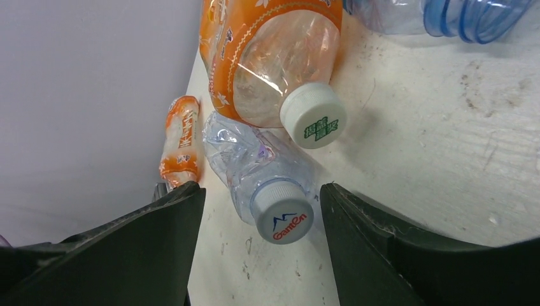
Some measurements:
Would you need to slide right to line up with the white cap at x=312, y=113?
yes

